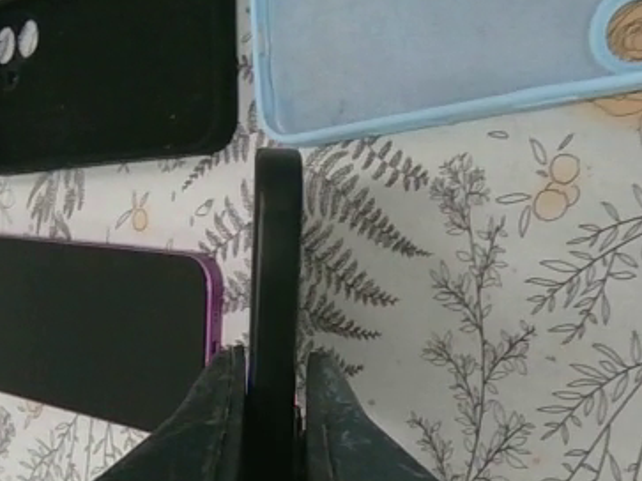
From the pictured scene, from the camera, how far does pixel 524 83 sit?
216mm

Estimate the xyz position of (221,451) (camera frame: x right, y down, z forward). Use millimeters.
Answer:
(-12, 26, 91)

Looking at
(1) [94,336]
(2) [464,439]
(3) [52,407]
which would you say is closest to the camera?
(2) [464,439]

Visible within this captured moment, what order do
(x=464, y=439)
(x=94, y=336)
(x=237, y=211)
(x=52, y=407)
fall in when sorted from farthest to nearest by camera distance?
(x=52, y=407)
(x=94, y=336)
(x=237, y=211)
(x=464, y=439)

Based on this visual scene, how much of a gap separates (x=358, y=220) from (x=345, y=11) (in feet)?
0.220

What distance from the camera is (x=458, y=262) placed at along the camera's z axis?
0.752ft

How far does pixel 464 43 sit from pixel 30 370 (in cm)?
22.6

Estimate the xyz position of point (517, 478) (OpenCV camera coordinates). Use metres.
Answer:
(0.057, 0.069, 0.219)

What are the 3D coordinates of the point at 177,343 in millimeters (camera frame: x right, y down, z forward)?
(-53, 38, 280)

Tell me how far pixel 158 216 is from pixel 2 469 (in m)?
0.156

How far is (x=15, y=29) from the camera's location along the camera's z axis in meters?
0.340

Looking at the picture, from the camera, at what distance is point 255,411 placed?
0.112m

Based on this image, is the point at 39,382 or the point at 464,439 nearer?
the point at 464,439

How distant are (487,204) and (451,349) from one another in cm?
4.5

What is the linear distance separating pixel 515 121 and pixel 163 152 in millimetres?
128

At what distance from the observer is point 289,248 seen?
0.405ft

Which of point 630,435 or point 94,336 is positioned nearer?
point 630,435

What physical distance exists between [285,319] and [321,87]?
14.6 cm

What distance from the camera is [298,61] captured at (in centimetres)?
25.8

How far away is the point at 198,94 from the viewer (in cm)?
27.8

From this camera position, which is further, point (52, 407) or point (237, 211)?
point (52, 407)

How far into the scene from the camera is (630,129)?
0.670 feet

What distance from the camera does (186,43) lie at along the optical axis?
28.1 cm
